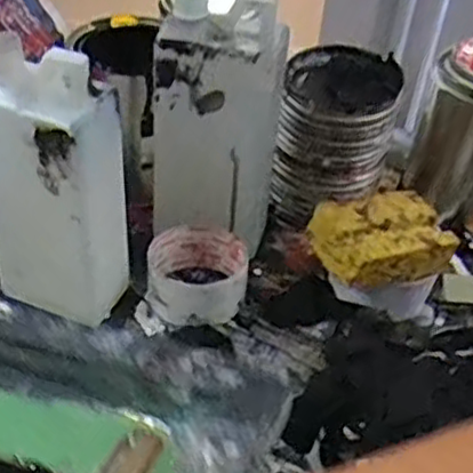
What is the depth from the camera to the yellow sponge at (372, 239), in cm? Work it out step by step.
Edges: (319, 263), (454, 233)
Physical size across the view: about 10.8 cm
Size in the image = sqrt((454 - 319)^2 + (263 - 233)^2) = 138 px
Focal length: about 790 px
Distance = focal length * physical size / size in the image = 790 * 10.8 / 138 = 61.8 cm
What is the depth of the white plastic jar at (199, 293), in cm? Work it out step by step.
Edges: (146, 277), (247, 277)
Physical size across the view: about 8.3 cm
Size in the image = 247 - 146 = 101 px
Distance = focal length * physical size / size in the image = 790 * 8.3 / 101 = 64.9 cm
